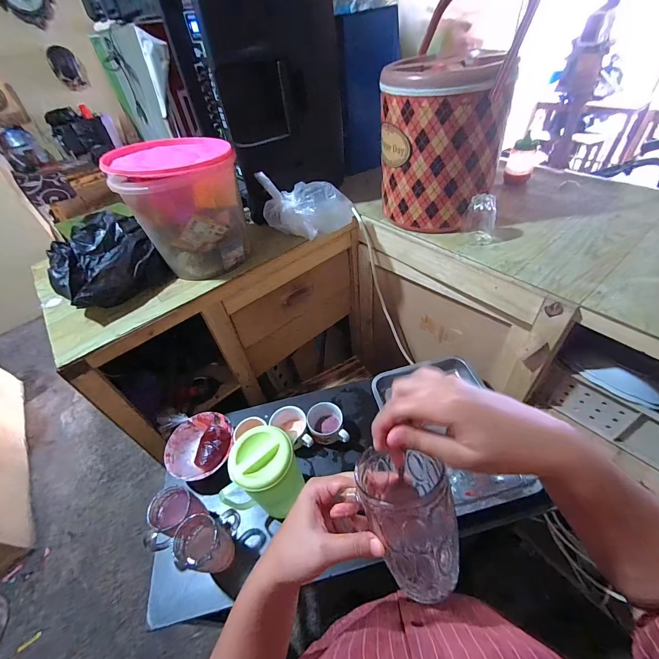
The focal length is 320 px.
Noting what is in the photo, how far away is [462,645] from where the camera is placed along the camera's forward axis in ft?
0.830

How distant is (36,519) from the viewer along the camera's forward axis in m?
1.489

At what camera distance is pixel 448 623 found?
0.298m

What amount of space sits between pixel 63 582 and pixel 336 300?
1583mm

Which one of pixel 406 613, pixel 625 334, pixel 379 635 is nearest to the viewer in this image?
pixel 379 635

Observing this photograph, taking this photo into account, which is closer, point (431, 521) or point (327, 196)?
point (431, 521)

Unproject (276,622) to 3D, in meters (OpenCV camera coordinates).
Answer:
(-0.049, 0.271, 0.298)

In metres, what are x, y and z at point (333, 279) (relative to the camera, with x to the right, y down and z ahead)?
(0.013, -0.162, 1.042)

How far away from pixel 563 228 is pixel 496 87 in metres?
0.363

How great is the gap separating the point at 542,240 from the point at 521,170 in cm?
34.8

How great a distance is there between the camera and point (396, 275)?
94.6 centimetres

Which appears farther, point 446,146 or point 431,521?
point 446,146

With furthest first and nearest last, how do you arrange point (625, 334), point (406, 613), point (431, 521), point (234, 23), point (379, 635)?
point (234, 23)
point (625, 334)
point (406, 613)
point (379, 635)
point (431, 521)

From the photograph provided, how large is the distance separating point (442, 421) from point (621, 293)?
1.942 feet

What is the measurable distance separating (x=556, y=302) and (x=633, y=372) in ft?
0.857

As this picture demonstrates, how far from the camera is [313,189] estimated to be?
0.771 meters

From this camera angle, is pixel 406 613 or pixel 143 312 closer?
pixel 406 613

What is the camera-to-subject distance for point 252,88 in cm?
73.0

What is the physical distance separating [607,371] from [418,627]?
65.3 centimetres

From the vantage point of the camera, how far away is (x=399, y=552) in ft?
0.854

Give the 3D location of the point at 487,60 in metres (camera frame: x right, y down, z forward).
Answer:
(0.325, -0.556, 0.664)

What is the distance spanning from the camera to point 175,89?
3.643 ft

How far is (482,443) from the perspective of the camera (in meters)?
0.221
